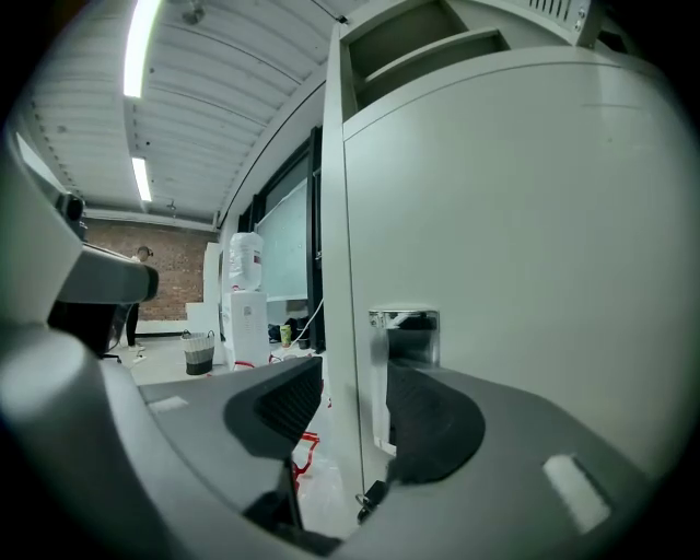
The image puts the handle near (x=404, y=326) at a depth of 9 cm.
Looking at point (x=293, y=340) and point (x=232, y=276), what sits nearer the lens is point (x=232, y=276).
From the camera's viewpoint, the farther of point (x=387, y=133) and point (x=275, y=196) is point (x=275, y=196).
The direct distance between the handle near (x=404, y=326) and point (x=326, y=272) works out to 7 cm.
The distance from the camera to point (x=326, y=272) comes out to 12 cm.
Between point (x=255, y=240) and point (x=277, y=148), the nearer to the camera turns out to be point (x=255, y=240).
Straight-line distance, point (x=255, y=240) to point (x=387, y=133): 139 cm.
